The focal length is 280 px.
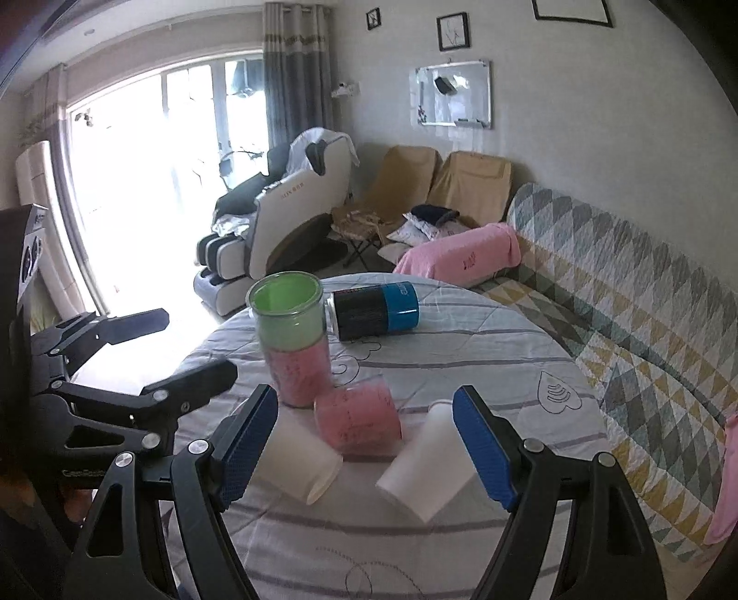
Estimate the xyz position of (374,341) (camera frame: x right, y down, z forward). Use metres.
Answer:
(0.013, 0.032, 0.364)

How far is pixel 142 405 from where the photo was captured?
0.082 meters

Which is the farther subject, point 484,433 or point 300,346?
point 300,346

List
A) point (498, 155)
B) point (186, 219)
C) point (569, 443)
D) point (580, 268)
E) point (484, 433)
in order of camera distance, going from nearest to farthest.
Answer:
point (484, 433), point (569, 443), point (580, 268), point (498, 155), point (186, 219)

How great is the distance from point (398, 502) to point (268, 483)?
12.1 centimetres

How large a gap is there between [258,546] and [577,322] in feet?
3.917

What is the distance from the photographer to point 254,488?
0.207 metres

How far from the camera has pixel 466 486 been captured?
0.202 m

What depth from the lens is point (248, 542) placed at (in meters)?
0.164

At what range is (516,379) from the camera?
293mm

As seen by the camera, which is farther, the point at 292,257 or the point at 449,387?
the point at 292,257

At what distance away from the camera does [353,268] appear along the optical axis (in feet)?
6.662

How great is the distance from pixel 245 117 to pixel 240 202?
103.2 cm

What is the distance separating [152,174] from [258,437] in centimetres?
272.2

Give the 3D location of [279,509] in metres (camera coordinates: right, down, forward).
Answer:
(-0.072, 0.163, 0.192)

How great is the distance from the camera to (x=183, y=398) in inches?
3.85

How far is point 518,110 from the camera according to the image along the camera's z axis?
0.986 meters
